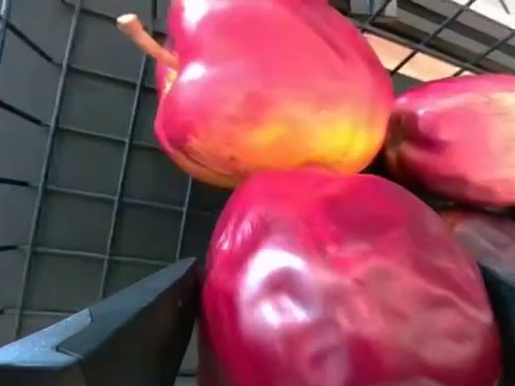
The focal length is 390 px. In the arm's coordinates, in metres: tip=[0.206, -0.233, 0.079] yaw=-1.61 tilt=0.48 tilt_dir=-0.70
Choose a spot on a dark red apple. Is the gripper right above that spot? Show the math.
Dark red apple: pixel (346, 299)
Going straight down, the gripper lands at: (347, 282)
Gap right in the image ≈ -0.013 m
Gap up in the image ≈ 0.002 m
Image right, in the arm's axes = (cos(yaw), sin(yaw)) = (cos(-1.61), sin(-1.61)) = (-0.039, -0.999)
Image up, in the arm's axes = (-sin(yaw), cos(yaw)) = (0.999, -0.039)
Move = gap right × image right + gap up × image up = -0.013 × (-0.039, -0.999) + 0.002 × (0.999, -0.039) = (0.003, 0.013) m
New position = tip + move = (0.206, -0.233) + (0.003, 0.013) = (0.209, -0.220) m
Distance to move = √(0.003² + 0.013²) = 0.013 m
Lined up (within 0.02 m)? 0.013 < 0.02, so yes
